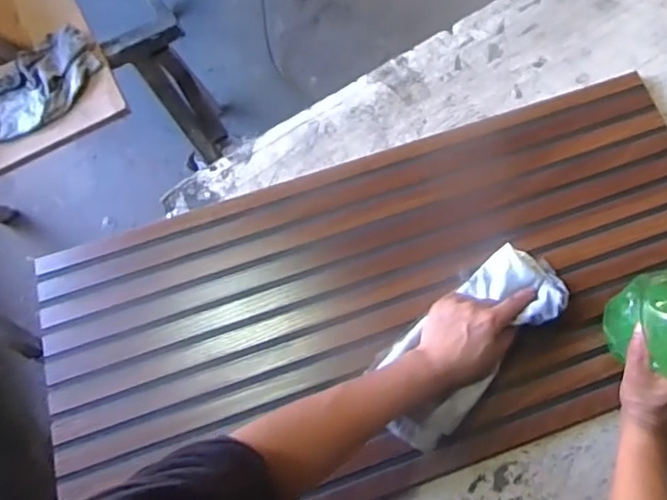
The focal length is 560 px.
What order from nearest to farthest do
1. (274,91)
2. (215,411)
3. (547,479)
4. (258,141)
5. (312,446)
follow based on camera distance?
(312,446) < (547,479) < (215,411) < (258,141) < (274,91)

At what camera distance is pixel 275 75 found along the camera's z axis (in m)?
1.80

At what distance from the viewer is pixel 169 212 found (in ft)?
2.46

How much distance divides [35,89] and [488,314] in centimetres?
94.3

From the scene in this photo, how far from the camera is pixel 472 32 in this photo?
2.414 feet

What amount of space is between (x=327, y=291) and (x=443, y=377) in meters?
0.19

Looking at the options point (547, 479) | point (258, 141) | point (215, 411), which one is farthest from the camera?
point (258, 141)

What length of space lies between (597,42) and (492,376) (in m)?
0.47

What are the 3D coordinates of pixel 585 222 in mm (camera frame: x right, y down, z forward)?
(302, -32, 629)

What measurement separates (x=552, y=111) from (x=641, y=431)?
0.40 metres

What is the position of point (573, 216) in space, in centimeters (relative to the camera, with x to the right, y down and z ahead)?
(29.4, -4.0, 64.4)

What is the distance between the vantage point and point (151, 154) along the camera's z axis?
1.78 m

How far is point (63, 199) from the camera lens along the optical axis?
175.0 cm

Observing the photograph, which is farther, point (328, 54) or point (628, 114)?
point (328, 54)

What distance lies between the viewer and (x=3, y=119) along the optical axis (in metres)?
1.12

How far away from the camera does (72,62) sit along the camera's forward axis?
1122 mm

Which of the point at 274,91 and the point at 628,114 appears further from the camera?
the point at 274,91

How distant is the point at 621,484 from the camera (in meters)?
0.48

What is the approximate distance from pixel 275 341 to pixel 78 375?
0.678 ft

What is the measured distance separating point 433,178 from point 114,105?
0.69 metres

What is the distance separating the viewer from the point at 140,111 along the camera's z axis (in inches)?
67.20

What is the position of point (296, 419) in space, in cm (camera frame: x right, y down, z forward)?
(-2.6, 14.1, 49.8)

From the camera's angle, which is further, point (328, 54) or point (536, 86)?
point (328, 54)
